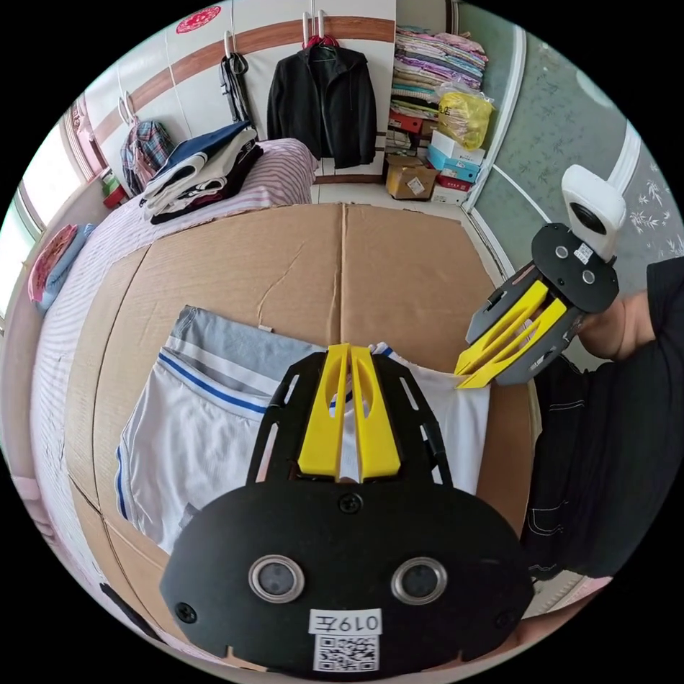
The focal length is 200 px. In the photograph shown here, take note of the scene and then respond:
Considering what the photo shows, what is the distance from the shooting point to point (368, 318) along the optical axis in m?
0.324

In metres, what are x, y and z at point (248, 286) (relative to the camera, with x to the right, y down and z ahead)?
(-0.179, -0.106, 0.354)

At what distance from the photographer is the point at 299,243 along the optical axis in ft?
1.278

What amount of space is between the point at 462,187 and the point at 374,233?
225.4cm

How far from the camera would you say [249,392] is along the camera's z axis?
0.269 metres

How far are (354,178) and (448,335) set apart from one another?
2351mm

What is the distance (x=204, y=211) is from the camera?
1.736 ft

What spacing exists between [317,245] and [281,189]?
1.425ft

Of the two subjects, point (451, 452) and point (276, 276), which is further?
point (276, 276)

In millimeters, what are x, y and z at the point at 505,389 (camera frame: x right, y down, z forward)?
(281, 80, 274)

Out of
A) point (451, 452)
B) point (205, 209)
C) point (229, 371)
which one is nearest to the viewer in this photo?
point (451, 452)

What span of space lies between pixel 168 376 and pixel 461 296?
562mm

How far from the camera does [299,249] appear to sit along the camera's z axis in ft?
1.259

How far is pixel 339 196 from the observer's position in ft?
5.916

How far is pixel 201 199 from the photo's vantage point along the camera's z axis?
511 millimetres

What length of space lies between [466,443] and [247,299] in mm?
428

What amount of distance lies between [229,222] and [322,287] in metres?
0.363

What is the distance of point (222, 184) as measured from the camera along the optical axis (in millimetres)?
485

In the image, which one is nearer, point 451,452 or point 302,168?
point 451,452

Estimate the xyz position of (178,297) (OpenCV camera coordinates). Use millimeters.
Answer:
(-362, -100, 358)

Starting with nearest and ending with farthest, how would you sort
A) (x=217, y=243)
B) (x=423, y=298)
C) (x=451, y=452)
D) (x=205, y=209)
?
(x=451, y=452) → (x=423, y=298) → (x=217, y=243) → (x=205, y=209)

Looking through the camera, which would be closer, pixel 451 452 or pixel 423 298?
pixel 451 452

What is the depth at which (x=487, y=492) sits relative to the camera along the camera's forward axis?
0.692 feet
